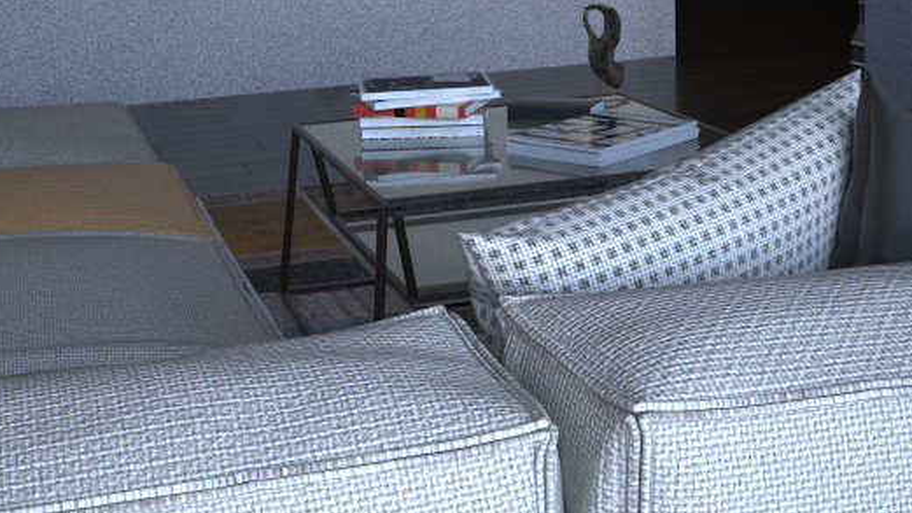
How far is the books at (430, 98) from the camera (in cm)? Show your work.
Edge pixels: (359, 96), (500, 97)
Real size ≈ 28.9 cm
Apparent size = sqrt((500 - 359)^2 + (97 - 96)^2) = 141 px
Focal length ≈ 1550 px
Distance = focal length * real size / apparent size = 1550 * 28.9 / 141 = 317.7 cm
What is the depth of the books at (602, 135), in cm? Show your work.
Edge pixels: (506, 148), (698, 131)
Real size ≈ 36.4 cm
Apparent size = sqrt((698 - 506)^2 + (148 - 131)^2) = 193 px
Distance = focal length * real size / apparent size = 1550 * 36.4 / 193 = 292.3 cm
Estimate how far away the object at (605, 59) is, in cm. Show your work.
Edge pixels: (587, 5), (601, 101)
Real size ≈ 20.8 cm
Apparent size = sqrt((601 - 587)^2 + (101 - 5)^2) = 97 px
Distance = focal length * real size / apparent size = 1550 * 20.8 / 97 = 332.4 cm
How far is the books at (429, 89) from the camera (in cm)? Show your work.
Edge pixels: (359, 92), (494, 85)
Real size ≈ 27.6 cm
Apparent size = sqrt((494 - 359)^2 + (92 - 85)^2) = 135 px
Distance = focal length * real size / apparent size = 1550 * 27.6 / 135 = 316.9 cm
